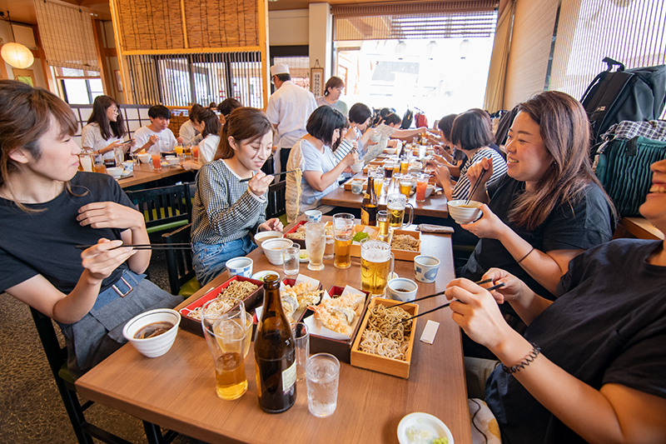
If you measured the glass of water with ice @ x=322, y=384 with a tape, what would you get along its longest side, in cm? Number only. 8.9
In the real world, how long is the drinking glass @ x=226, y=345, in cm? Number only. 15.0
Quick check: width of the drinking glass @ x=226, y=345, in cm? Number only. 6.1
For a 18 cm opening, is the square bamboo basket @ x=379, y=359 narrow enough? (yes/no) Yes
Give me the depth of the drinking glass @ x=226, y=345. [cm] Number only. 57.9
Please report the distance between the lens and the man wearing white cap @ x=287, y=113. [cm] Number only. 282.8
